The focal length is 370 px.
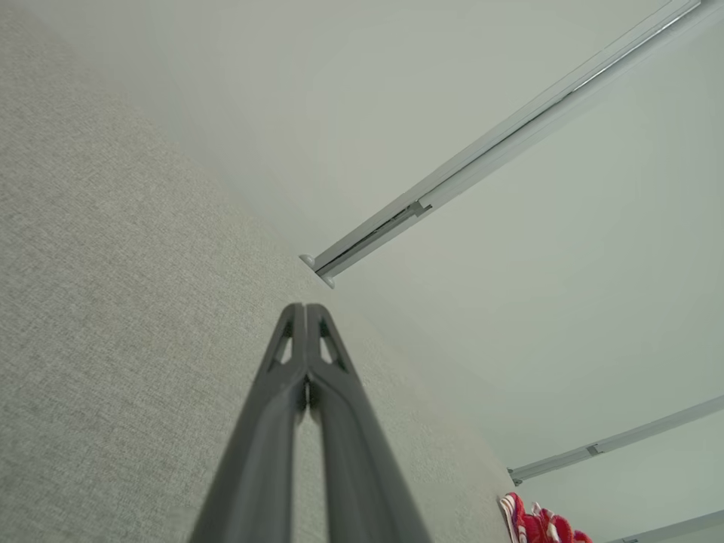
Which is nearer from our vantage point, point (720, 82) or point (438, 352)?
point (720, 82)

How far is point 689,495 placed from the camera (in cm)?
114.0

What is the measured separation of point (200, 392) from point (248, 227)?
223mm

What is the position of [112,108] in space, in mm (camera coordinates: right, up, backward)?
(-224, 149, -312)

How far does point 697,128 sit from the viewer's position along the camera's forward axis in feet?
2.392

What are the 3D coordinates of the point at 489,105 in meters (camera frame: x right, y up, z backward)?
(0.226, 0.295, -0.696)

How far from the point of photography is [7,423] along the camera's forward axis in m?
0.126

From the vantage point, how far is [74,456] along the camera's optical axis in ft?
0.458

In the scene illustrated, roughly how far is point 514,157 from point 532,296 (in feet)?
1.125

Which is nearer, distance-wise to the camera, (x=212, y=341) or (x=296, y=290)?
(x=212, y=341)

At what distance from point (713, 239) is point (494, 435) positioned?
0.755m

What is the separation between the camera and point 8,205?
6.84 inches

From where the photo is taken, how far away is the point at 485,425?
116.5 centimetres

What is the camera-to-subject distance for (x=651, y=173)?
773 mm

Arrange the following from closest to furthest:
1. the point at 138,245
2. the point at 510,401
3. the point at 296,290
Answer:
the point at 138,245 → the point at 296,290 → the point at 510,401

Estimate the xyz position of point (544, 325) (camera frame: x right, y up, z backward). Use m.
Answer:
(0.449, -0.134, -0.965)

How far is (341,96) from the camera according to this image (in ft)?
2.188

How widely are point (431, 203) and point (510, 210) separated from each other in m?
0.163

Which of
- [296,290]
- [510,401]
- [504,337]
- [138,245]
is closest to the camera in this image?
[138,245]

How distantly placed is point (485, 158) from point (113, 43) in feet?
2.289

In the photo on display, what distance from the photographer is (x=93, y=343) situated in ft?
0.564

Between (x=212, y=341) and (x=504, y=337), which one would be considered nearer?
(x=212, y=341)

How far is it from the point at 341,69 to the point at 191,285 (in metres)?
0.535
